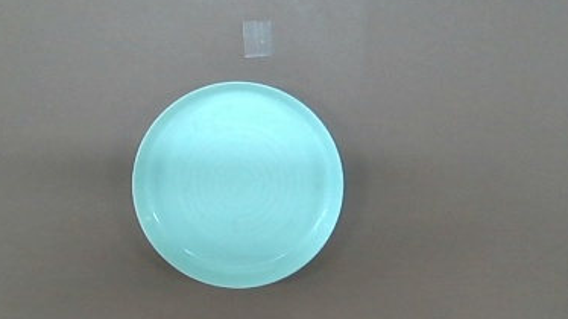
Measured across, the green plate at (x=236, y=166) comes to 184 mm.
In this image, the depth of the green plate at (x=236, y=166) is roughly 524 mm.
